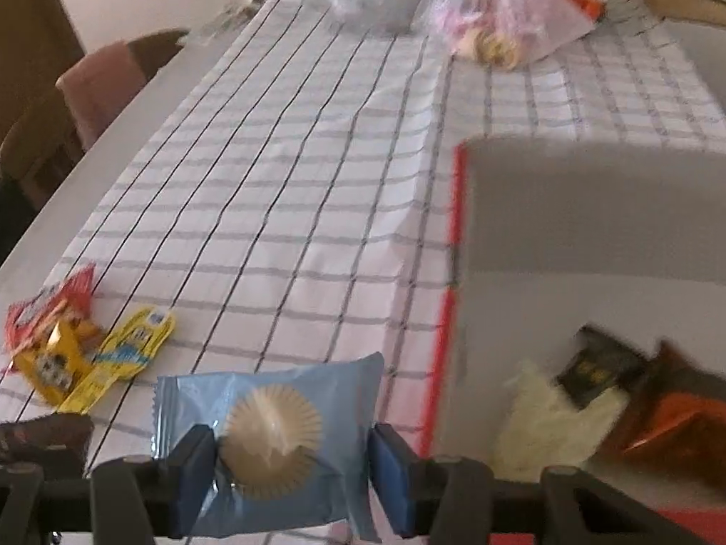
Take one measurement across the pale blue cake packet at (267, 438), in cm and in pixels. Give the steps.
True size ≈ 4.3 cm
Opposite edges: (265, 530), (269, 373)
Size in the image = sqrt((269 - 265)^2 + (530 - 373)^2) = 157 px
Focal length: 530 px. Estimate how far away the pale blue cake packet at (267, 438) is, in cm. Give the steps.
Distance from the camera = focal length * true size / size in the image = 530 * 4.3 / 157 = 14.5 cm
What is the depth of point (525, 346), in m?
0.318
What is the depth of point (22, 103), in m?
2.183
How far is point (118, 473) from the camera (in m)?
0.089
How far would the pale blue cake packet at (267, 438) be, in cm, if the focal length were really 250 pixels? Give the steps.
Distance from the camera = focal length * true size / size in the image = 250 * 4.3 / 157 = 6.8 cm
